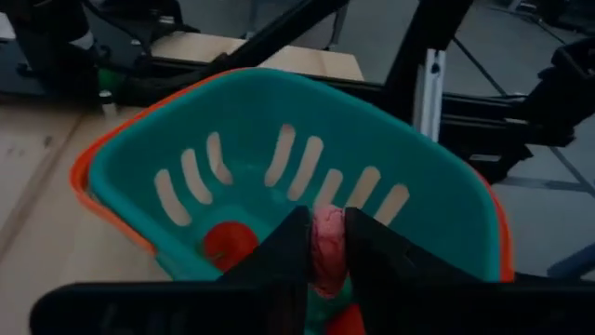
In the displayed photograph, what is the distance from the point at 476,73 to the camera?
243.2 centimetres

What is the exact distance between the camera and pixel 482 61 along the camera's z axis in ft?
8.462

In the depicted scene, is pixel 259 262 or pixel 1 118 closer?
pixel 259 262

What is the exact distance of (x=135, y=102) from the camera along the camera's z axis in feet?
1.062

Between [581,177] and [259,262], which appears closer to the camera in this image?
[259,262]

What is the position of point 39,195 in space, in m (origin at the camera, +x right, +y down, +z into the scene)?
(-0.208, 0.020, 0.237)

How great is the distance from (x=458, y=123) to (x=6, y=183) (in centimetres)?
47.2

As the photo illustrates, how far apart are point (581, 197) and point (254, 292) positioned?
2.304 m

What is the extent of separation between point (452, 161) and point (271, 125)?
14.4cm

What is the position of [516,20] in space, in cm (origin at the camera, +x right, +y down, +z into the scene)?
(264.6, -182.6, 363.4)

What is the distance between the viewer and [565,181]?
1.771 meters

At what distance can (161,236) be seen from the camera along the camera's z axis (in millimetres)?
126

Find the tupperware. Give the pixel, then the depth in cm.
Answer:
(307, 167), 26.7 cm

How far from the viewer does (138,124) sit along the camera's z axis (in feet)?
0.601

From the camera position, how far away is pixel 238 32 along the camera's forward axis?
7.480 feet

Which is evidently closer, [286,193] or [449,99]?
[286,193]

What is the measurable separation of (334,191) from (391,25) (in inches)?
112.96

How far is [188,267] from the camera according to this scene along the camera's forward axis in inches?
4.72
